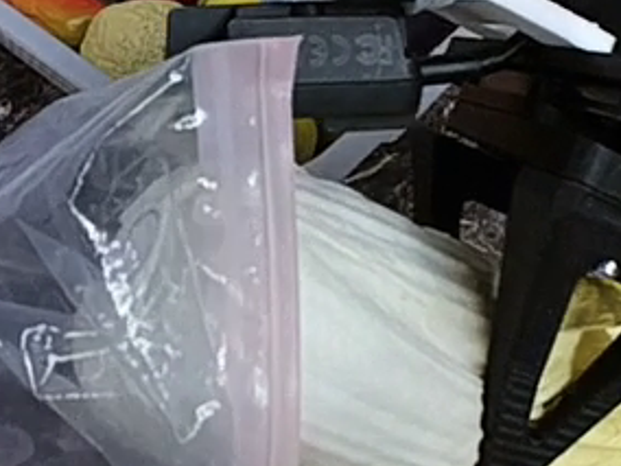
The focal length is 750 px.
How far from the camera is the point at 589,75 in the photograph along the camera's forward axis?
0.471 feet

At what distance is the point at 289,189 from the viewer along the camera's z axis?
0.13m

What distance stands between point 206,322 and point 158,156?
3.0 cm

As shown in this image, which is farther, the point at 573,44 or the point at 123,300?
the point at 573,44

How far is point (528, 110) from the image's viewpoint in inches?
6.36

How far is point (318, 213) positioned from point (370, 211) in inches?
0.61

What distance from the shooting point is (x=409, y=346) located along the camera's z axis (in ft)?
0.53

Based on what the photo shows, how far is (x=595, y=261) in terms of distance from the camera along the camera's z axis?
0.15m

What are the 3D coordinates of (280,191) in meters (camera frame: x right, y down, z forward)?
(-0.005, -0.007, 0.125)

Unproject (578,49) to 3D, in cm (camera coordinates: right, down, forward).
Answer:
(5.8, -3.9, 15.1)

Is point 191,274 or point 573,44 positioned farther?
point 573,44

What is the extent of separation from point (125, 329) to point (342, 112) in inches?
2.38

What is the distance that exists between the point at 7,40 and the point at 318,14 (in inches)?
9.82

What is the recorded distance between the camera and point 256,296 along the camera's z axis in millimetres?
126

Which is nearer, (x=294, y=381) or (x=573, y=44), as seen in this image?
(x=294, y=381)

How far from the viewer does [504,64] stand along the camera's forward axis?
6.73 inches

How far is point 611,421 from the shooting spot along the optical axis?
181 mm

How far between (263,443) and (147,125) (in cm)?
5.9

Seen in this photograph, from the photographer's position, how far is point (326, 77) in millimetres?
147

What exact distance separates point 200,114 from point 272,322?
0.04 m

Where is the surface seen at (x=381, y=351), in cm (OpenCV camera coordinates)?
(1.5, 2.5, 15.8)
